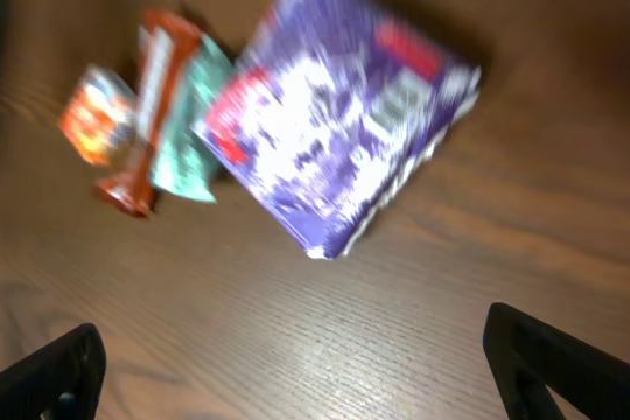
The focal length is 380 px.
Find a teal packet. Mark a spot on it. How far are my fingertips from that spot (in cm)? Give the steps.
Where the fingertips would meet: pixel (281, 347), depth ≈ 9.5 cm
Teal packet: pixel (186, 165), depth ≈ 27.3 cm
Forward = object depth - fingertip depth = 27.3 - 9.5 = 17.8 cm
Right of the fingertips ≈ -6.9 cm
Down from the fingertips ≈ -6.6 cm
Distance = √(forward² + right² + down²) = √(17.8² + (-6.9)² + (-6.6)²) = 20.2 cm
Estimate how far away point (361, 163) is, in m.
0.195
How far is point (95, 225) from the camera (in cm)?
37.6
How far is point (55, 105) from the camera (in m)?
0.405
